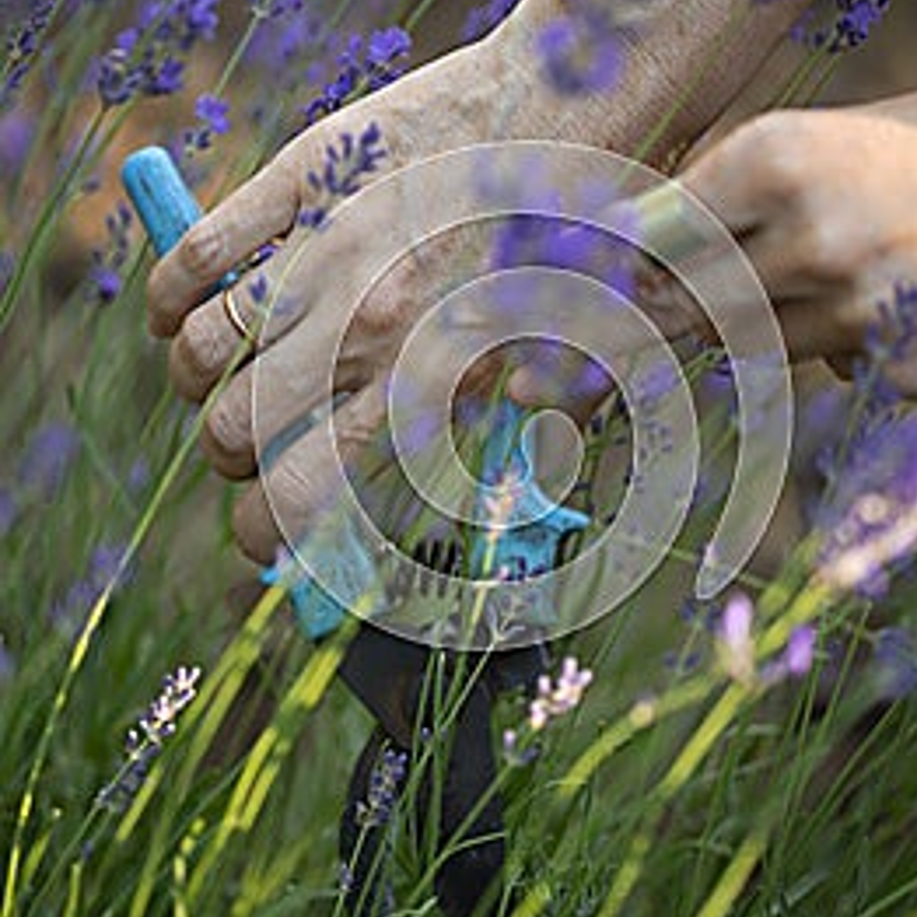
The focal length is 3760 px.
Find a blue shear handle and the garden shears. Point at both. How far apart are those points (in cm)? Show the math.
Blue shear handle: at (162, 236), depth ~ 84.2 cm
Garden shears: at (404, 659), depth ~ 81.1 cm
Gap across the image ~ 10.8 cm
Depth gap = 84.2 - 81.1 = 3.1 cm
Distance = sqrt(gap across the image**2 + depth gap**2) = sqrt(10.8**2 + 3.1**2) = 11.2 cm
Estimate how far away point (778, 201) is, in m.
0.70
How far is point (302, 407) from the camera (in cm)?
77.9
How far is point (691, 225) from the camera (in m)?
0.71
